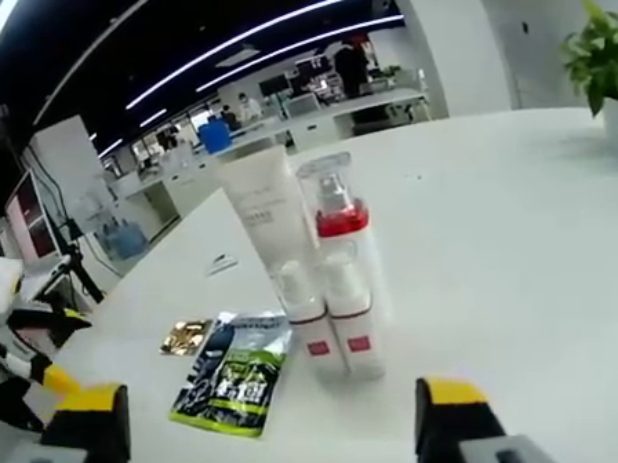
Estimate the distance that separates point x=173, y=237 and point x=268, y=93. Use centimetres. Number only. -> 486.8
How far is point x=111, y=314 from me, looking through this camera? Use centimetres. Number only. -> 46.3
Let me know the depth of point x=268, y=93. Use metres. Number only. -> 4.867
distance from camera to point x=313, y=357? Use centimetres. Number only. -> 20.5
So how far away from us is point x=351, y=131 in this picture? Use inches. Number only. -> 125.3
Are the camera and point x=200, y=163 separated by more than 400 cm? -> no
